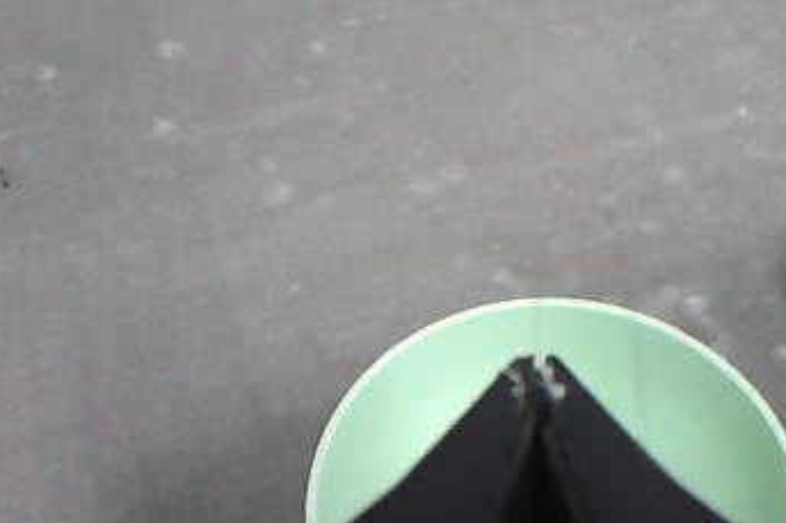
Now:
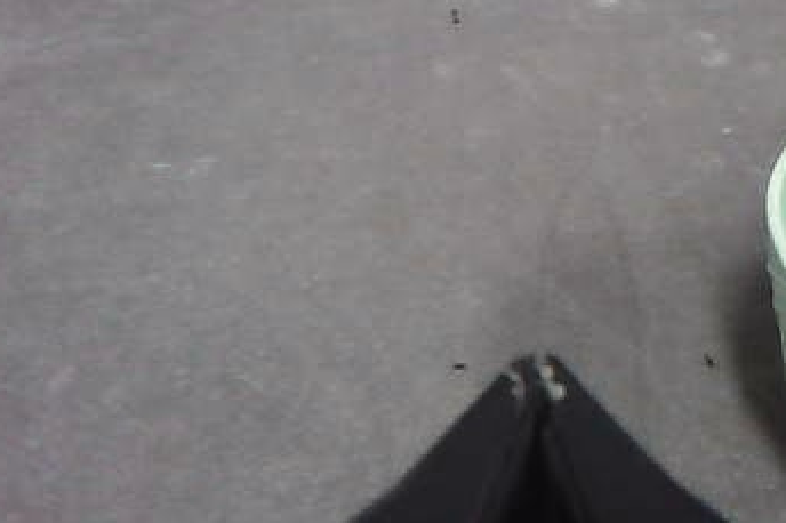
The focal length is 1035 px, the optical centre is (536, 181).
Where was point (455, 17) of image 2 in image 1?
[4, 178]
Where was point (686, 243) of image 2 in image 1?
[267, 440]
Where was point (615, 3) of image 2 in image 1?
[174, 130]
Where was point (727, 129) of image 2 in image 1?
[295, 287]
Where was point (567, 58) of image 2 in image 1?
[132, 219]
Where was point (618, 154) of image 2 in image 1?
[195, 341]
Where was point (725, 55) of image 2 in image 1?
[287, 188]
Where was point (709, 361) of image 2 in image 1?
out of view
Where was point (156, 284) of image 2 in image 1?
out of view
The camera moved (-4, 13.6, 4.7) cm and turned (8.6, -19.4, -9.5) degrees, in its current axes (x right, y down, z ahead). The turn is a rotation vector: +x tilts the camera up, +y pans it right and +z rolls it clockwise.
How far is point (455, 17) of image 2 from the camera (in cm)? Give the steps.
Match in image 1: (4, 178)
Lens distortion: small
Without the rotation = (4, 178) rotated by (-8.6, 19.4, 9.5) degrees = (386, 275)
Shift in y = 275 − 17 = 258 px
Pixels from centre = 275 − 181 = 94 px
Depth = (focal length × move down − pixels from centre × move ahead) / shift = (1035 × 13.6 − 94 × 4.7) / 258 = (14076 − 441.8) / 258 = 13634.2 / 258 = 52.8 cm
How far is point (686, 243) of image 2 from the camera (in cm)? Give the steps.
Match in image 1: (267, 440)
Lens distortion: small
Without the rotation = (267, 440) rotated by (-8.6, 19.4, 9.5) degrees = (566, 580)
Shift in y = 580 − 243 = 337 px
Pixels from centre = 580 − 181 = 399 px
Depth = (focal length × move down − pixels from centre × move ahead) / shift = (1035 × 13.6 − 399 × 4.7) / 337 = (14076 − 1875.3) / 337 = 12200.7 / 337 = 36.2 cm
